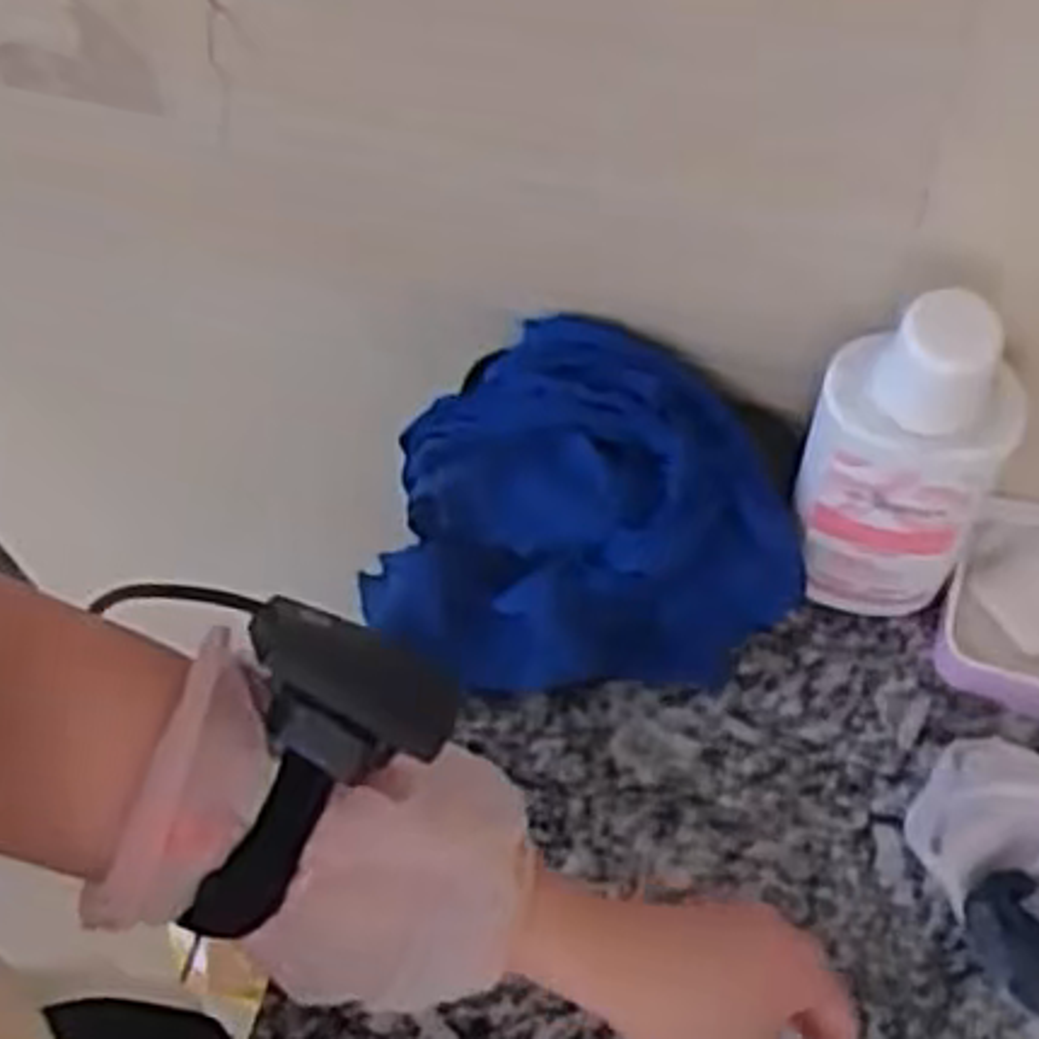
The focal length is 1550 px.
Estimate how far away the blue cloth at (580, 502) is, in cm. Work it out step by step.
Endpoints: (357, 577), (803, 577)
Real span ≈ 20.0 cm
Span in the image = 803 − 357 = 446 px
Depth = focal length × real span ÷ span in the image = 1550 × 20.0 ÷ 446 = 69.5 cm
